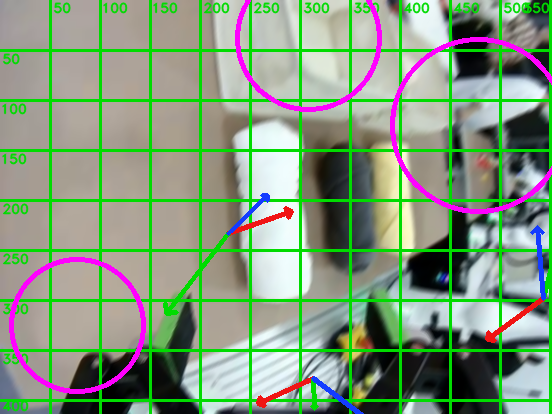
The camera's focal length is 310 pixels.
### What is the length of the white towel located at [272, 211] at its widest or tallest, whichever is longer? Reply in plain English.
About 212 millimetres.

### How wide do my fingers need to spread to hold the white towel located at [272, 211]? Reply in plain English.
roughly 76 millimetres

